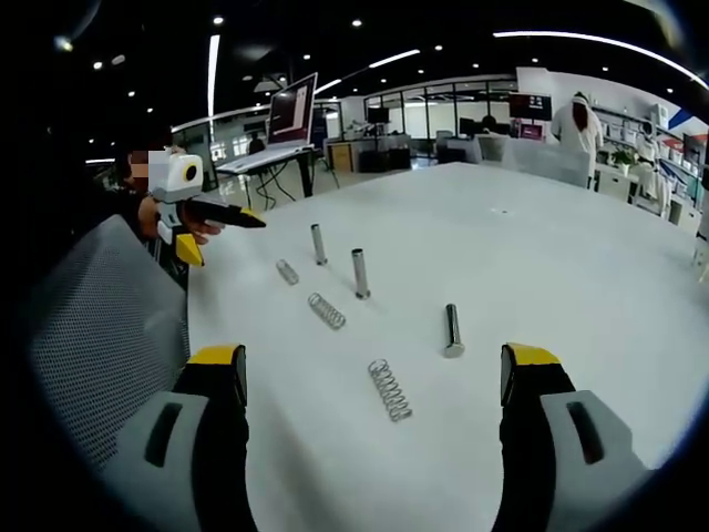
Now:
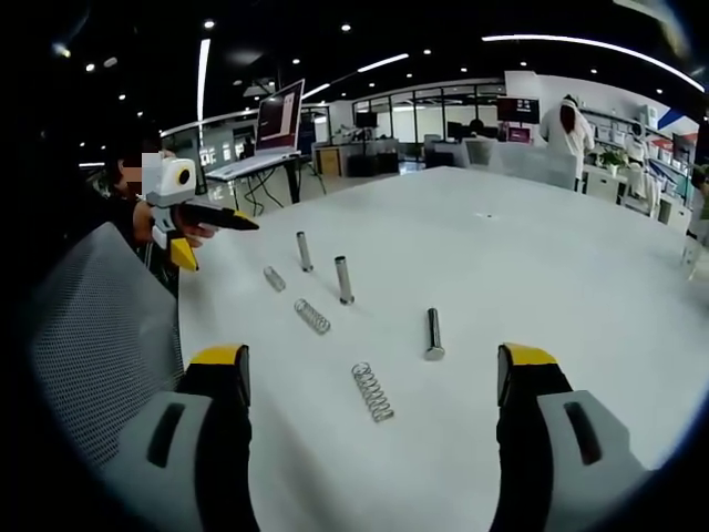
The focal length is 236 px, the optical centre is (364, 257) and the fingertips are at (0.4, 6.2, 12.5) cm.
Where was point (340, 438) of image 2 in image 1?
[356, 438]
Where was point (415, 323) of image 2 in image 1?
[434, 319]
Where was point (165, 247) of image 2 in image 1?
[170, 242]
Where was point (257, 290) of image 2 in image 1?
[269, 284]
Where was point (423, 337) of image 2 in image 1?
[441, 334]
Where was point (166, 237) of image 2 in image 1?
[172, 233]
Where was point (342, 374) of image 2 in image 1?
[358, 371]
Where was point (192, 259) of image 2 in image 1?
[198, 255]
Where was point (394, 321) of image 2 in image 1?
[412, 317]
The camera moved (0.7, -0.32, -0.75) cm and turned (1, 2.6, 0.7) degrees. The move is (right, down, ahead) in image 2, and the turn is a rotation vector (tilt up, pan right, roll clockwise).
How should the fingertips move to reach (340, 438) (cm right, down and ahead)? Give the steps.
Same point in image 1: (356, 438)
Lens distortion: too large to triangulate
Depth by eye ≈ 13.3 cm
Right of the camera ≈ -1.7 cm
Down from the camera ≈ 13.2 cm
Offset = (right, down, depth) - fingertips = (-1.7, 13.2, 13.3) - (0.4, 6.2, 12.5) = (-2.1, 7.0, 0.8) cm
Would closing now pinch that exact spot? no
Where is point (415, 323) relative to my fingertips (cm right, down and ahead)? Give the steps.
Same point in image 1: (434, 319)
Lens distortion: small
With the camera's turn undone = (434, 319) rotated by (-1, -2.6, -0.7) degrees = (424, 322)
Parallax in x = 424 - 415 = 9 px, too small to triangulate
Depth by eye ≈ 24.7 cm
Right of the camera ≈ 5.7 cm
Down from the camera ≈ 7.2 cm
Offset = (right, down, depth) - fingertips = (5.7, 7.2, 24.7) - (0.4, 6.2, 12.5) = (5.3, 1.0, 12.2) cm
Would closing now pinch that exact spot? no
